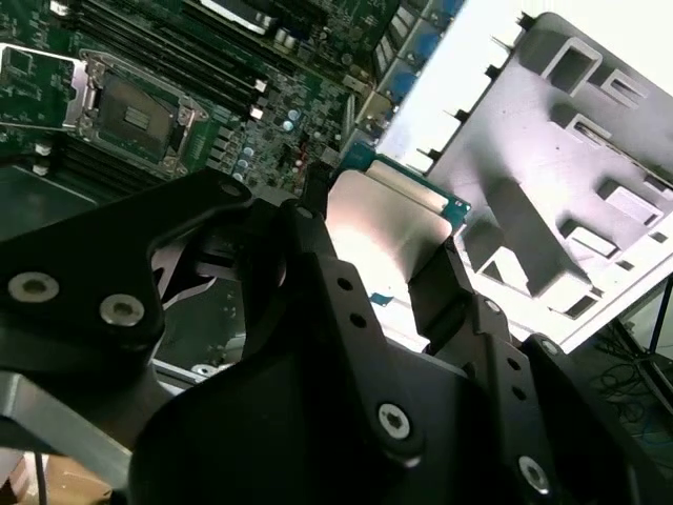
**Question:** The surface at (250, 289) is how far from the camera in inches? A rough figure will do.
**Answer:** Approximately 4 inches.

**Question:** which is nearer, the cpu near (384, 225) or the surface at (223, 304)
**Answer:** The cpu near (384, 225).

**Question:** How distant is the surface at (53, 237) from the cpu near (384, 225) in inches? A rough figure will do.
**Answer:** Approximately 4 inches.

**Question:** For the surface at (53, 237) and the surface at (654, 245), which is farther from the camera?
**Answer:** The surface at (654, 245).

